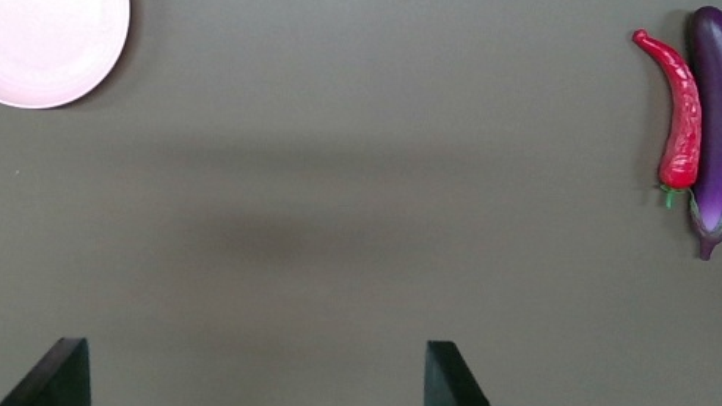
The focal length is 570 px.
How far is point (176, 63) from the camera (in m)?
0.566
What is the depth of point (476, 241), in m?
0.590
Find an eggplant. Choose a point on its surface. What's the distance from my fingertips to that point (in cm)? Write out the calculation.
Where the fingertips would meet: at (259, 353), depth ~ 16.4 cm
Eggplant: at (719, 54), depth ~ 51.4 cm
Ahead = object depth - fingertip depth = 51.4 - 16.4 = 35.0 cm
Right of the fingertips ~ 39.7 cm
Down from the fingertips ~ -13.8 cm
Straight-line distance = sqrt(ahead**2 + right**2 + down**2) = sqrt(35.0**2 + 39.7**2 + (-13.8)**2) = 54.7 cm
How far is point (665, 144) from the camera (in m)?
0.566
